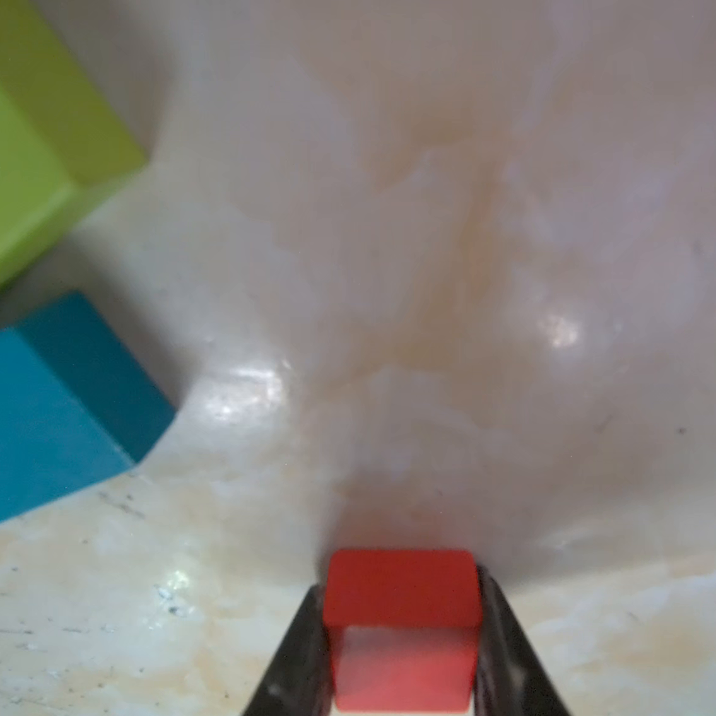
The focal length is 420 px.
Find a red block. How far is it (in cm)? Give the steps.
Location: (400, 597)
Edges: (401, 711), (402, 550)
Size in pixels = sqrt((402 - 401)^2 + (711 - 550)^2) = 161 px
True size ≈ 3.3 cm
Depth = focal length * true size / size in pixels = 420 * 3.3 / 161 = 8.6 cm
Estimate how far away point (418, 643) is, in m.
0.082
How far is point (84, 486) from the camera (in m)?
0.066
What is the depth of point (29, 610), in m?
0.105
